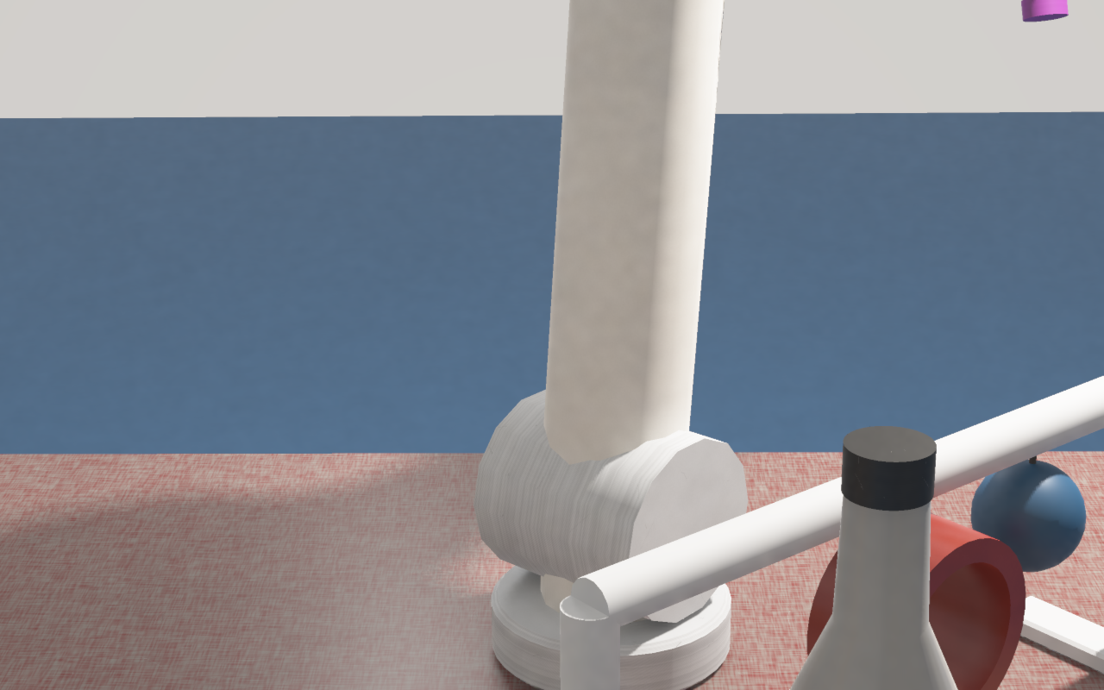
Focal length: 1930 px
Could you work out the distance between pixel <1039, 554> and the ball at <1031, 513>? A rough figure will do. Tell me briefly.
Approximately 0.02 m.
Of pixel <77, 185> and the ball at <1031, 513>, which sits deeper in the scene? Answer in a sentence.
That would be pixel <77, 185>.
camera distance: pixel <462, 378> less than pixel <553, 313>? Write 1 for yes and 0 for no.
0
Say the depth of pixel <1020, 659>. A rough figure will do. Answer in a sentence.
Pixel <1020, 659> sits about 1.10 m away.
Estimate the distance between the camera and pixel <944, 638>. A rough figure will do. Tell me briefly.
About 0.93 m.
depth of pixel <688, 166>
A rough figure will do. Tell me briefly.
Looks like 1.01 m.
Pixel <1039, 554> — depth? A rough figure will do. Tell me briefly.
Around 0.96 m.
